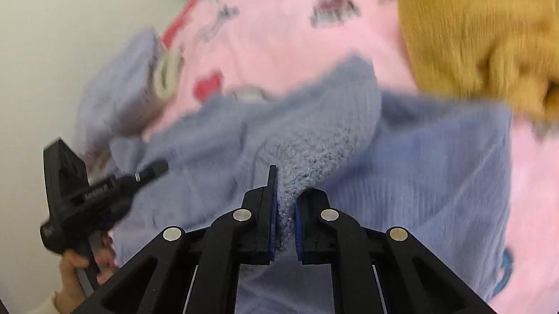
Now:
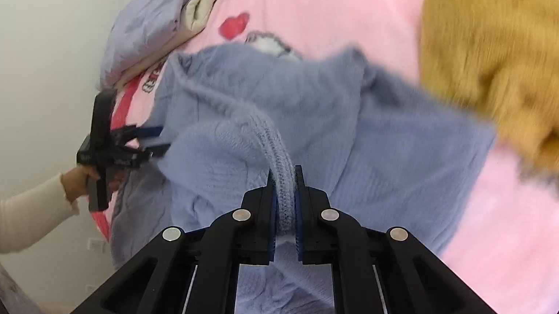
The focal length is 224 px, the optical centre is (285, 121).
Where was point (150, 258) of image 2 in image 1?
on the gripper
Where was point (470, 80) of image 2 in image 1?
[471, 72]
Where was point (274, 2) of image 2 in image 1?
[245, 55]
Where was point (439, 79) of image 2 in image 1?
[440, 82]
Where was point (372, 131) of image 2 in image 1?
[403, 151]
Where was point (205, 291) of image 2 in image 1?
on the gripper
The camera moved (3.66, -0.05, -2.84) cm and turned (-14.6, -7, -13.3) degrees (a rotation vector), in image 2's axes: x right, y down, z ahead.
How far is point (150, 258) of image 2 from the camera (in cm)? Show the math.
Match in image 1: it moves with the camera, so can't triangulate
Depth by eye ≈ 4.9 cm
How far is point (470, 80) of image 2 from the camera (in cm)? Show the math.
Match in image 1: (471, 72)
Lens distortion: too large to triangulate
Depth by eye ≈ 15.0 cm
